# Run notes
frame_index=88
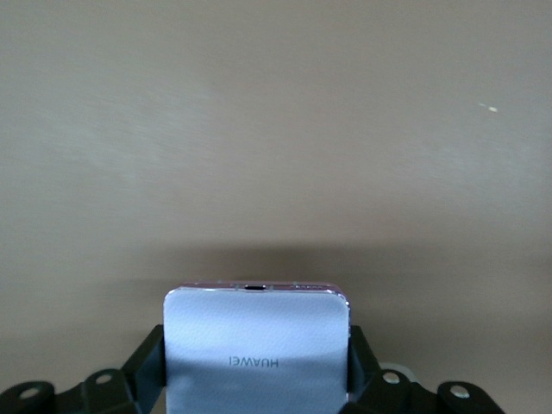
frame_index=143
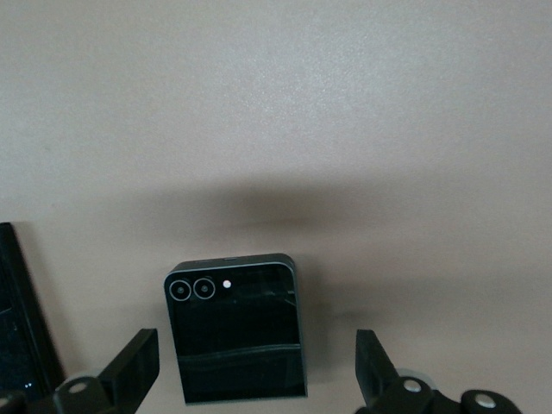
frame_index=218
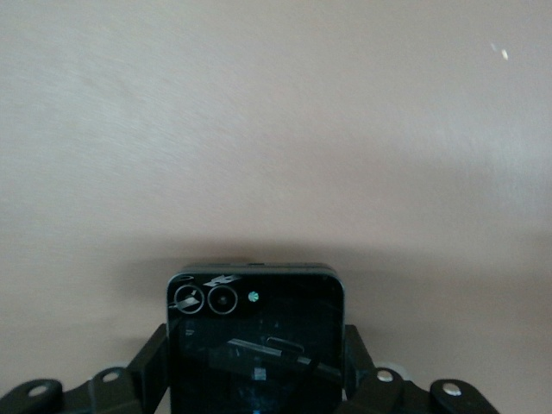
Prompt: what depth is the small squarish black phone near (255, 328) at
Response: ~5.2 inches

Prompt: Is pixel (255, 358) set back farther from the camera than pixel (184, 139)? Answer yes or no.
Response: No

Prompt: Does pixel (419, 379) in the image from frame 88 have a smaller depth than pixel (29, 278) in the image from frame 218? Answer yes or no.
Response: No

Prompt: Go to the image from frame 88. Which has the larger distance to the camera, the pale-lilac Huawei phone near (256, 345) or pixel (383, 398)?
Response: The pale-lilac Huawei phone near (256, 345)

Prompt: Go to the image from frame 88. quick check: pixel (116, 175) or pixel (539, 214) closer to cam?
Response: Pixel (116, 175)

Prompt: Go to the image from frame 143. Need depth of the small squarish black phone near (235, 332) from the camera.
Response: ~7.2 inches

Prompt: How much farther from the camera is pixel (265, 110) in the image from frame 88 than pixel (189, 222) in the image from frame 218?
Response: 1.2 inches

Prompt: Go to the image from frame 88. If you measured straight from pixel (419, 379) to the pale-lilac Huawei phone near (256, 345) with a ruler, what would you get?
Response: ~5.7 inches

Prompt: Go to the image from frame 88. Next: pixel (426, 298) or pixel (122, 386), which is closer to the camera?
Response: Pixel (122, 386)

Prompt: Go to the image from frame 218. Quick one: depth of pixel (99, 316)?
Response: ~6.4 inches

